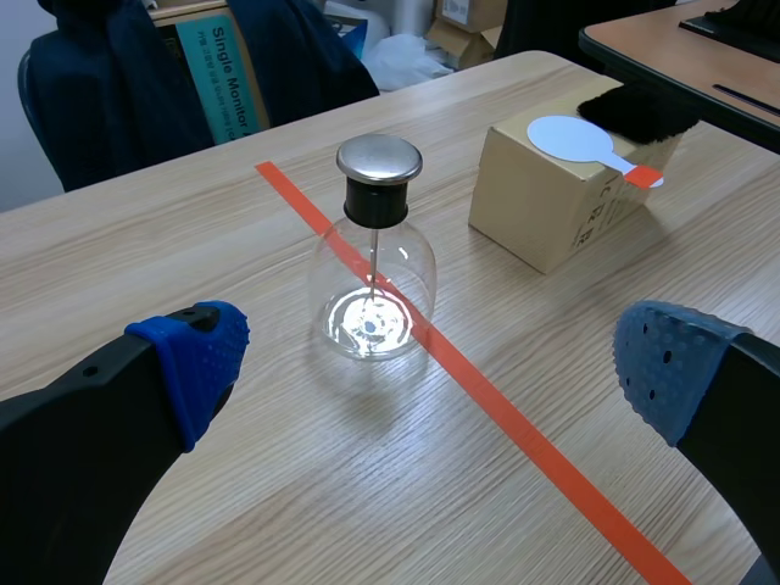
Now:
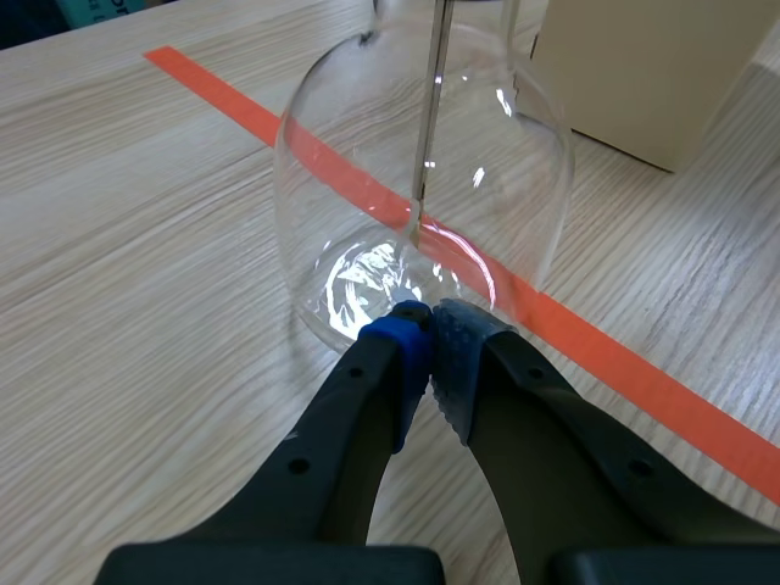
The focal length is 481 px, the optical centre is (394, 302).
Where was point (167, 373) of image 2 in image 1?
[251, 347]
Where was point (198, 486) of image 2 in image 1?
[259, 395]
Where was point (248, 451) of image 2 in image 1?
[282, 385]
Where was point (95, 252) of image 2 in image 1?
[222, 285]
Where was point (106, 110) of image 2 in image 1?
[232, 202]
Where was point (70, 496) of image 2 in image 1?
hidden
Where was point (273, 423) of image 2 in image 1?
[295, 375]
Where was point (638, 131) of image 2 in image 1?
[526, 247]
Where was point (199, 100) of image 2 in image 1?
[282, 201]
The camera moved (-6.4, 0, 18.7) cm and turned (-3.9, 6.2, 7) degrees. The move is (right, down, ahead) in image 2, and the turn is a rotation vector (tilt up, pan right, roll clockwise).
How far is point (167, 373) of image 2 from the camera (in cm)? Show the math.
In image 1: (251, 347)
Lens distortion: small
Without the rotation = (251, 347) rotated by (3.9, -6.2, -7) degrees = (198, 336)
Parallax in y = 336 − 373 = -37 px
Pixels from centre = 336 − 302 = 34 px
Depth = (focal length × move down − pixels from centre × move ahead) ÷ parallax = (481 × 0 − 34 × 18.7) ÷ (-37) = (0 − 635.8) ÷ (-37) = -635.8 ÷ (-37) = 17.2 cm
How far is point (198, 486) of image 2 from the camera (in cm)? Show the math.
In image 1: (259, 395)
Lens distortion: small
Without the rotation = (259, 395) rotated by (3.9, -6.2, -7) degrees = (214, 383)
Parallax in y = 383 − 486 = -103 px
Pixels from centre = 383 − 302 = 81 px
Depth = (focal length × move down − pixels from centre × move ahead) ÷ parallax = (481 × 0 − 81 × 18.7) ÷ (-103) = (0 − 1514.7) ÷ (-103) = -1514.7 ÷ (-103) = 14.7 cm
